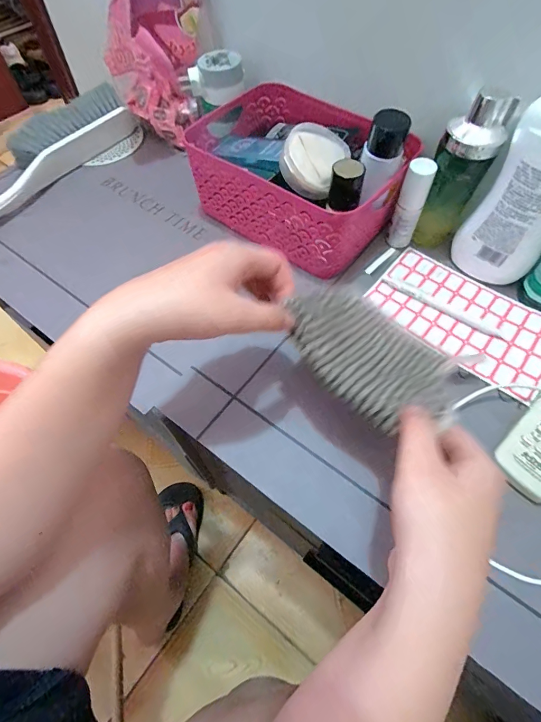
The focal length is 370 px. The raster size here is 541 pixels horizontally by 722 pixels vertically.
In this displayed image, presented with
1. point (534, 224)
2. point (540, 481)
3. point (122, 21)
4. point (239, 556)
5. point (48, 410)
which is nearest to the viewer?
point (48, 410)

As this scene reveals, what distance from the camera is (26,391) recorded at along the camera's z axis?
0.23 m

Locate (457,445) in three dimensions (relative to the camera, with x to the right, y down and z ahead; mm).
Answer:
(118, 54, 232)

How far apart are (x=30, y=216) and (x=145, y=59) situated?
0.26m

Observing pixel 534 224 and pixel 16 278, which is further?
pixel 16 278

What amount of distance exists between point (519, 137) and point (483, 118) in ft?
0.12

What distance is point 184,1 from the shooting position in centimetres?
46.5

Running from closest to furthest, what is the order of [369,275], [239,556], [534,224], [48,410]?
[48,410]
[534,224]
[369,275]
[239,556]

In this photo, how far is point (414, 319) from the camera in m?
0.41

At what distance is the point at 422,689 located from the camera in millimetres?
169

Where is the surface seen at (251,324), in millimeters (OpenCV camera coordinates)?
(-13, -25, 249)

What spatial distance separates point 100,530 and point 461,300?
438 mm

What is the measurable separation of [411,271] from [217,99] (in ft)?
1.10

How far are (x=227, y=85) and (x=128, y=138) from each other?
0.20 meters

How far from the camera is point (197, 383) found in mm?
373

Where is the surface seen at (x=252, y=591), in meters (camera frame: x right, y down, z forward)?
(-0.033, 0.424, 0.675)

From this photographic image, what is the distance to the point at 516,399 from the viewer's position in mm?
360

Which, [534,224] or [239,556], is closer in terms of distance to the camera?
[534,224]

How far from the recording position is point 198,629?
65.4cm

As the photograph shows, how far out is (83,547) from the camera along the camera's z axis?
0.30m

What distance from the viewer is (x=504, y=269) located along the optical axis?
16.27 inches

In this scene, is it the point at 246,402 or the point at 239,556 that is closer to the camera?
the point at 246,402

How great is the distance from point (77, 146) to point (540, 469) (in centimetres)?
68.7
